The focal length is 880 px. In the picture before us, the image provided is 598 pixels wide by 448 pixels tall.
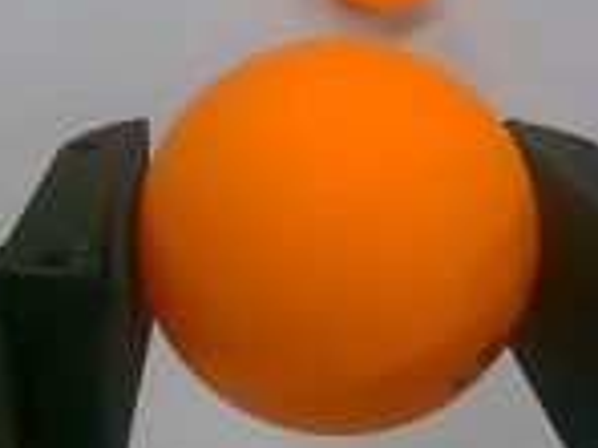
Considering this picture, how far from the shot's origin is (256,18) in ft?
0.919

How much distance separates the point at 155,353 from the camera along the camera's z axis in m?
0.230

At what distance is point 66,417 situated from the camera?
2.99 inches

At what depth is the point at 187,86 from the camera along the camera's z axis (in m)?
0.265

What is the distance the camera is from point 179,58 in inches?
10.58

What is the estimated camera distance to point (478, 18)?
0.973 feet

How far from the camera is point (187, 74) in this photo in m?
0.266

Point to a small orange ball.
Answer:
(337, 264)

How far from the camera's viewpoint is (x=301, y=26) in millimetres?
282
